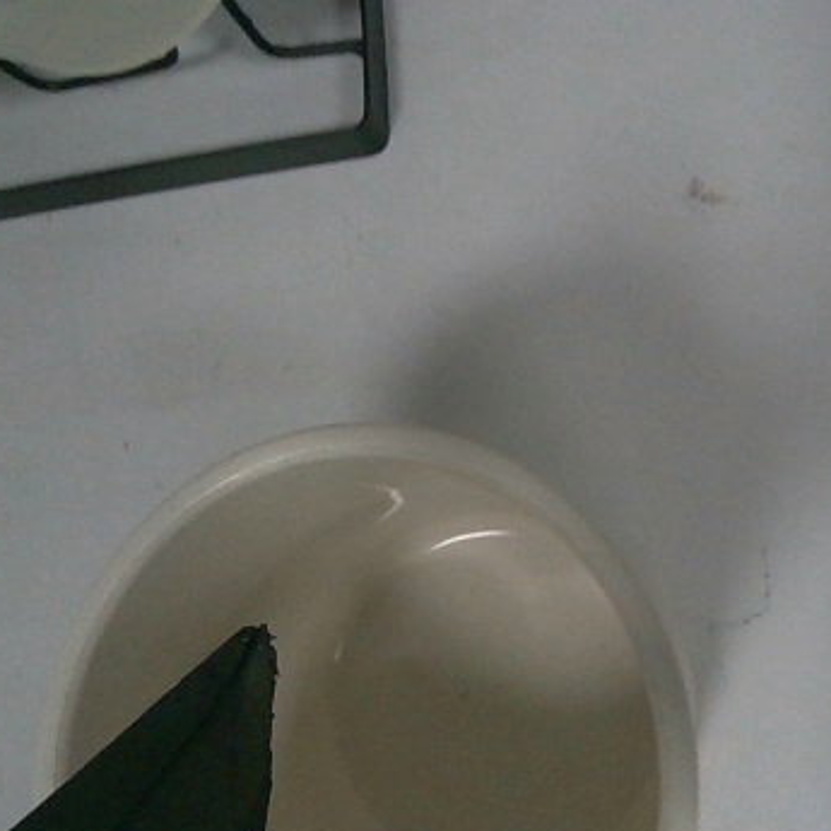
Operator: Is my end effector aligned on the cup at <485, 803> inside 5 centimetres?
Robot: Nope
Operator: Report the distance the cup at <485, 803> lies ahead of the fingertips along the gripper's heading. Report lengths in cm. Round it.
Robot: 6
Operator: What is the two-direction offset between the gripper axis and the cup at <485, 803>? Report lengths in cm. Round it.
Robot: left by 2, then down by 11
